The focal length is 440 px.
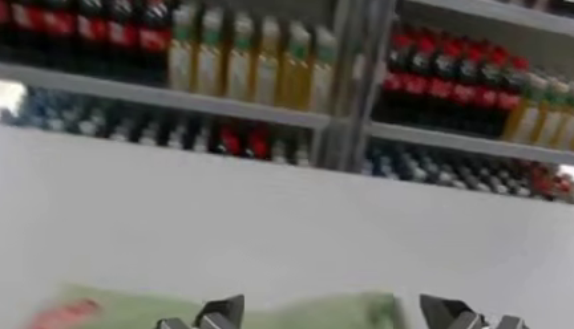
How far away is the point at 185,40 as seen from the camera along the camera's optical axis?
1.11m

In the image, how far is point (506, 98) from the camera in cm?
121.4

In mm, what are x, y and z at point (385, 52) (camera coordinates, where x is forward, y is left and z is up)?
(1029, -233, 261)

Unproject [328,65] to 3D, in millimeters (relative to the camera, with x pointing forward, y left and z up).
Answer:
(1157, -111, 257)

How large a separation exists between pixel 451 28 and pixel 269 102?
27.46 inches

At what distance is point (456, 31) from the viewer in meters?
1.43

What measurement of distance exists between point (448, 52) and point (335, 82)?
326mm

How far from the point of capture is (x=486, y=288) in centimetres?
47.2

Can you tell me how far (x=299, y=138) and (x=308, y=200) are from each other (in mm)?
813

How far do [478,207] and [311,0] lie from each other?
951 millimetres

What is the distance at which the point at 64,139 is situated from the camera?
24.47 inches

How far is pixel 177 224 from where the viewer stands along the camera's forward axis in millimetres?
485

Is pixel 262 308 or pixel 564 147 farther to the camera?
pixel 564 147

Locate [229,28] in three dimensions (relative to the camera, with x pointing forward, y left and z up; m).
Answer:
(1.144, 0.145, 0.344)

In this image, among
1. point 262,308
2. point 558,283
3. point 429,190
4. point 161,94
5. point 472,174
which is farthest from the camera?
point 472,174

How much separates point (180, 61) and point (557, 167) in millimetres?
1323

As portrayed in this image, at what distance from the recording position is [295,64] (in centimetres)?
115.5

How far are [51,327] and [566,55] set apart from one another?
5.775ft

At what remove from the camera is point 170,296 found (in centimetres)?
38.5

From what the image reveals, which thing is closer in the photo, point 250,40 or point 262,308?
point 262,308

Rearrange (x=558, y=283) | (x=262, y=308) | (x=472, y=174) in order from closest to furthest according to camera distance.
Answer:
(x=262, y=308)
(x=558, y=283)
(x=472, y=174)

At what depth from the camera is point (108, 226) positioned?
0.46 meters

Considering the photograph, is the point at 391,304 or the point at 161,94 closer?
the point at 391,304
